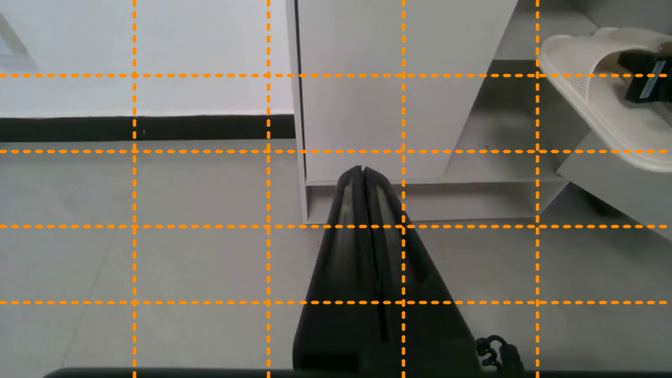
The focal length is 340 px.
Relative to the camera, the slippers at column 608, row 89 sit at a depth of 39 cm.
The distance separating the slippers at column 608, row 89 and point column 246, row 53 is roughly 65 cm.
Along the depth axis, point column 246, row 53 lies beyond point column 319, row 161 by 13 cm.
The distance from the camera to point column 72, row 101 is 81 cm.
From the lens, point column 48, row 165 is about 84 cm away.
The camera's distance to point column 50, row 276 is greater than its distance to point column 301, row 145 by 12 cm.
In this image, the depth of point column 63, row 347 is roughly 61 cm.
